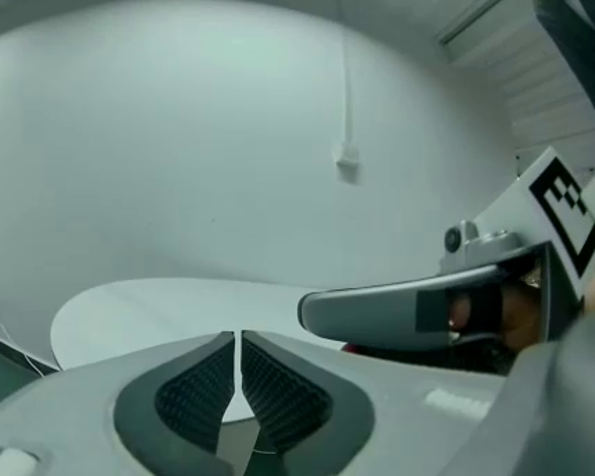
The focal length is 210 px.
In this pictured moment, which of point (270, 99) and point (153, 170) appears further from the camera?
point (270, 99)

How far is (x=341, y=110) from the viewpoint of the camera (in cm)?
90.0

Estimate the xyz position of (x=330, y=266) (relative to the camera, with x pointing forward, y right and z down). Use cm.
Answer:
(91.3, 14.1, 12.1)

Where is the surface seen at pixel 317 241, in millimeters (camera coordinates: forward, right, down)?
(888, 84, 15)

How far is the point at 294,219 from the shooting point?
0.85 metres

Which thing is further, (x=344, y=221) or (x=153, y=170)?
(x=344, y=221)

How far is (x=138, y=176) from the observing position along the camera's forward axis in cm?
64.2

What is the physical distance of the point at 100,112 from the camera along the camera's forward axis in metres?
0.56

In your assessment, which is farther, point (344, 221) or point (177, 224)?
point (344, 221)

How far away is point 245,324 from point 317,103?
0.93 m

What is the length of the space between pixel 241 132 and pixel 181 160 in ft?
0.87

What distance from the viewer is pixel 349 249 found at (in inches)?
36.92

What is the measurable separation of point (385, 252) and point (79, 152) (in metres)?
1.47

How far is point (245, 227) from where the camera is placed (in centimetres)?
78.8

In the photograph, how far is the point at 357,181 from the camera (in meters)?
0.94

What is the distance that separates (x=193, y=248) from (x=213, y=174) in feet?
0.98

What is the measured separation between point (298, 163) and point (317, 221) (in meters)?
0.25

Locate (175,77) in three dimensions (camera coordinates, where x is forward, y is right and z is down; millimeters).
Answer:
(655, -483, -703)

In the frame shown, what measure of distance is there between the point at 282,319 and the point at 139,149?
2.686 feet

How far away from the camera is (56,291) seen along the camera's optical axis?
534 millimetres

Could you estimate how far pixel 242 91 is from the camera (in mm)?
752
